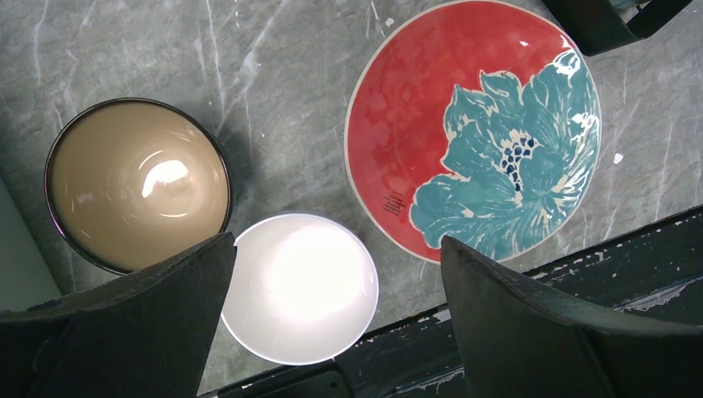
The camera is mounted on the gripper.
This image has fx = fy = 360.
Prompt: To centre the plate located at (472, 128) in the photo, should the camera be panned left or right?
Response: Right

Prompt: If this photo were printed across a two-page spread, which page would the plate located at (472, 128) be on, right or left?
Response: Right

